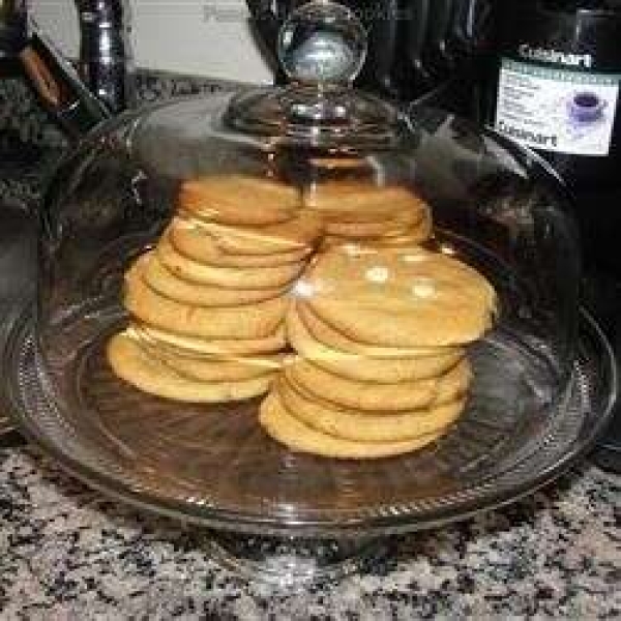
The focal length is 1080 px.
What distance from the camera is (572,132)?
68 centimetres

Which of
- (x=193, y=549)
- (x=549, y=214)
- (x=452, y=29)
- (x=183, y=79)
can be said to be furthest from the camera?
(x=183, y=79)

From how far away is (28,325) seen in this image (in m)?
0.69

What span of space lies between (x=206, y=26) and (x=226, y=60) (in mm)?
36

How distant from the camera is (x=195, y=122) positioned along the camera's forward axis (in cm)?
69

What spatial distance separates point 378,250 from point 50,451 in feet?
0.76

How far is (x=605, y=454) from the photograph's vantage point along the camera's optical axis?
665mm

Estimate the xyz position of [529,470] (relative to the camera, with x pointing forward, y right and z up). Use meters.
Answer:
(0.55, 0.11, -0.08)

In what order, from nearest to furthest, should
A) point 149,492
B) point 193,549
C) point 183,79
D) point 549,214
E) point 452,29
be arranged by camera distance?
1. point 149,492
2. point 193,549
3. point 549,214
4. point 452,29
5. point 183,79

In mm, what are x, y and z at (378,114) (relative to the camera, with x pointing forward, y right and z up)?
(667, 42, 122)

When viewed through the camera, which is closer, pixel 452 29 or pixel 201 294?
pixel 201 294

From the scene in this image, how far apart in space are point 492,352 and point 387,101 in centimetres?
18

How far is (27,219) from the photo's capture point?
96 centimetres

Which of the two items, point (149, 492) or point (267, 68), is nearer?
point (149, 492)

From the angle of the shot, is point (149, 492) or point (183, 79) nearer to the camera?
point (149, 492)

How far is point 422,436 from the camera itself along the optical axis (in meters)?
0.58

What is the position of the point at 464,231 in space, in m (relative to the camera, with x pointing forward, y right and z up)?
(0.71, 0.10, 0.05)

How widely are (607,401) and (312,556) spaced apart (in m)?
0.19

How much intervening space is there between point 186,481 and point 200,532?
0.09 meters

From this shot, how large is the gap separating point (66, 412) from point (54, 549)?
77 mm

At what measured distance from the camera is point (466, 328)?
0.60 metres

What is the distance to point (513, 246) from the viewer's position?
73 cm

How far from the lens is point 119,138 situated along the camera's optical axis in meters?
0.72
